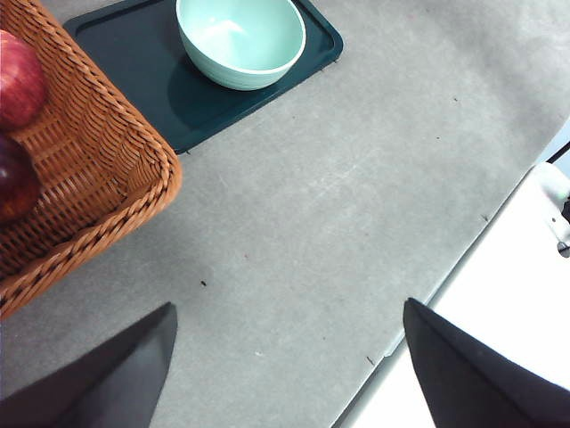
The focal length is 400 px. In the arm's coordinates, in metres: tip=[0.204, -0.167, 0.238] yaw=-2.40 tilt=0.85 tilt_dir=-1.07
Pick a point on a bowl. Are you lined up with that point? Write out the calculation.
Bowl: at (244, 44)
Where the gripper would land, going straight down: (221, 376)
Gap right in the image ≈ -0.001 m
Gap up in the image ≈ 0.330 m
Image right, in the arm's axes = (cos(yaw), sin(yaw)) = (cos(-2.40), sin(-2.40)) = (-0.737, -0.675)
Image up, in the arm's axes = (-sin(yaw), cos(yaw)) = (0.675, -0.737)
Move = gap right · image right + gap up · image up = -0.001 · (-0.737, -0.675) + 0.330 · (0.675, -0.737) = (0.223, -0.243) m
Target = tip + move = (0.204, -0.167) + (0.223, -0.243) = (0.427, -0.410) m
Distance to move = √(0.223² + (-0.243)²) = 0.330 m
Lined up (within 0.02 m)? 0.330 ≥ 0.02, so no
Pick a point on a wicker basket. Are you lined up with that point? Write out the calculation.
Wicker basket: at (109, 173)
Where the gripper would land, going straight down: (221, 376)
Gap right in the image ≈ -0.104 m
Gap up in the image ≈ 0.150 m
Image right, in the arm's axes = (cos(yaw), sin(yaw)) = (cos(-2.40), sin(-2.40)) = (-0.737, -0.675)
Image up, in the arm's axes = (-sin(yaw), cos(yaw)) = (0.675, -0.737)
Move = gap right · image right + gap up · image up = -0.104 · (-0.737, -0.675) + 0.150 · (0.675, -0.737) = (0.178, -0.040) m
Target = tip + move = (0.204, -0.167) + (0.178, -0.040) = (0.382, -0.207) m
Distance to move = √(0.178² + (-0.040)²) = 0.182 m
Lined up (within 0.02 m)? 0.182 ≥ 0.02, so no
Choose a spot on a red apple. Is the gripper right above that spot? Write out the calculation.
Red apple: at (22, 80)
Where the gripper would land, going straight down: (221, 376)
Gap right in the image ≈ -0.157 m
Gap up in the image ≈ 0.179 m
Image right, in the arm's axes = (cos(yaw), sin(yaw)) = (cos(-2.40), sin(-2.40)) = (-0.737, -0.675)
Image up, in the arm's axes = (-sin(yaw), cos(yaw)) = (0.675, -0.737)
Move = gap right · image right + gap up · image up = -0.157 · (-0.737, -0.675) + 0.179 · (0.675, -0.737) = (0.237, -0.026) m
Target = tip + move = (0.204, -0.167) + (0.237, -0.026) = (0.441, -0.193) m
Distance to move = √(0.237² + (-0.026)²) = 0.238 m
Lined up (within 0.02 m)? 0.238 ≥ 0.02, so no
